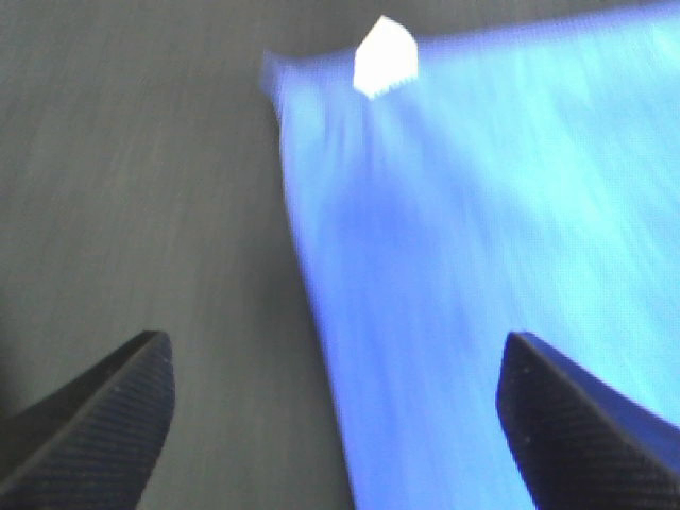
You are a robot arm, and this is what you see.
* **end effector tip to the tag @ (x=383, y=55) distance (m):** 0.199
